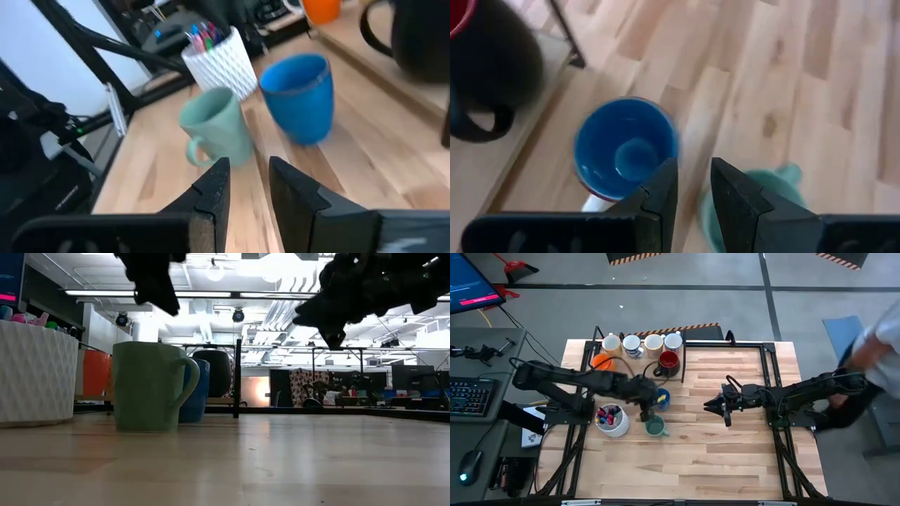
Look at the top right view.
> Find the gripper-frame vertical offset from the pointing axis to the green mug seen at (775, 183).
down by 2.5 inches
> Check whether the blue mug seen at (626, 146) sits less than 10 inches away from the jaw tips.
yes
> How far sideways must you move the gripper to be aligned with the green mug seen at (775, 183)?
right by 3.1 inches
